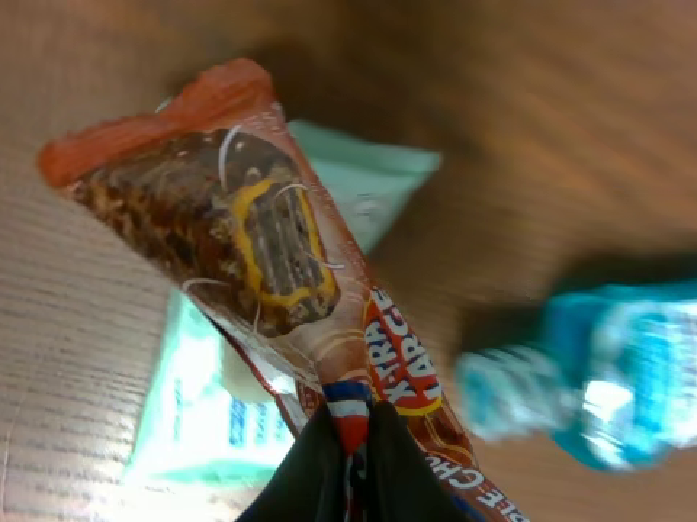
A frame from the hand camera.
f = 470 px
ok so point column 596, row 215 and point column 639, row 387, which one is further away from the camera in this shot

point column 596, row 215

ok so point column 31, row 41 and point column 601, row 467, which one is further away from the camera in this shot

point column 601, row 467

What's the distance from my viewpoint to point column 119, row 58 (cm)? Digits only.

14.7

